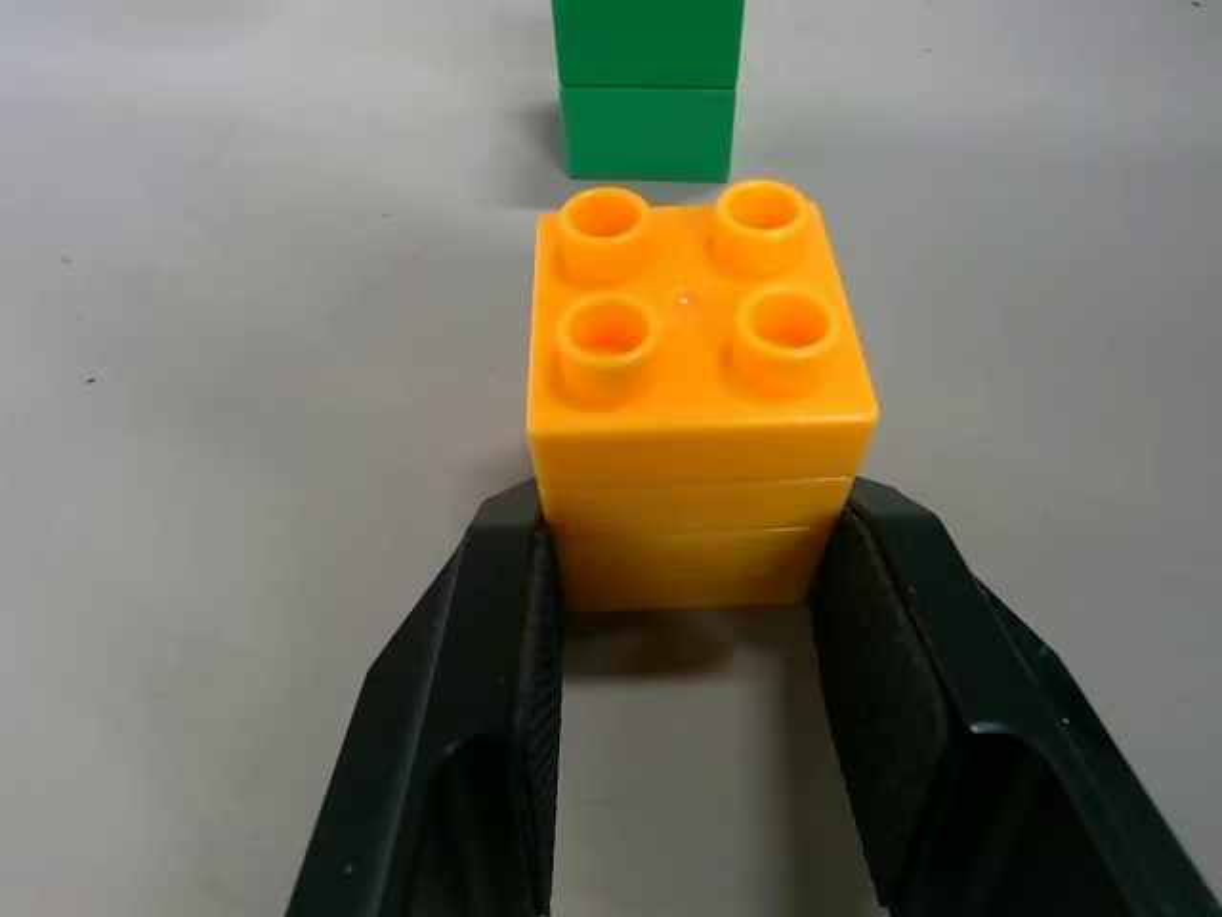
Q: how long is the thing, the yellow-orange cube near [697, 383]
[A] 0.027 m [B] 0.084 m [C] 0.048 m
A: C
